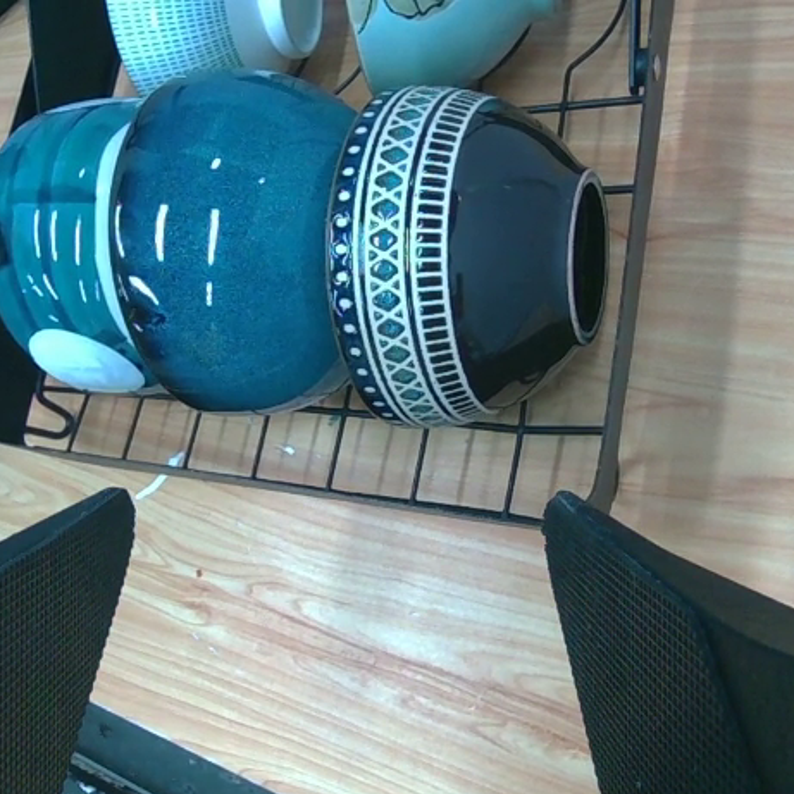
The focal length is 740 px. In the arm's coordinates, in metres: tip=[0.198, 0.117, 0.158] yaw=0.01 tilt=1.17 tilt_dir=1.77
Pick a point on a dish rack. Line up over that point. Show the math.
Dish rack: pixel (486, 469)
Going straight down, the gripper lands at: (513, 556)
Offset right in the picture ≈ -0.008 m
Offset up in the picture ≈ 0.034 m
Picture right, in the arm's axes = (cos(yaw), sin(yaw)) = (cos(0.01), sin(0.01)) = (1.000, 0.010)
Picture up, in the arm's axes = (-sin(yaw), cos(yaw)) = (-0.010, 1.000)
Move = offset right × picture right + offset up × picture up = -0.008 × (1.000, 0.010) + 0.034 × (-0.010, 1.000) = (-0.008, 0.034) m
Goal = tip + move = (0.198, 0.117) + (-0.008, 0.034) = (0.190, 0.151) m
Distance to move = √((-0.008)² + 0.034²) = 0.035 m
Already lined up (within 0.02 m)? 0.035 ≥ 0.02, so no
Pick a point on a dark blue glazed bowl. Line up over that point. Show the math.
Dark blue glazed bowl: pixel (228, 164)
Going straight down, the gripper lands at: (513, 556)
Offset right in the picture ≈ -0.043 m
Offset up in the picture ≈ 0.100 m
Picture right, in the arm's axes = (cos(yaw), sin(yaw)) = (cos(0.01), sin(0.01)) = (1.000, 0.010)
Picture up, in the arm's axes = (-sin(yaw), cos(yaw)) = (-0.010, 1.000)
Move = offset right × picture right + offset up × picture up = -0.043 × (1.000, 0.010) + 0.100 × (-0.010, 1.000) = (-0.044, 0.100) m
Goal = tip + move = (0.198, 0.117) + (-0.044, 0.100) = (0.154, 0.217) m
Distance to move = √((-0.044)² + 0.100²) = 0.109 m
Already lined up (within 0.02 m)? 0.109 ≥ 0.02, so no
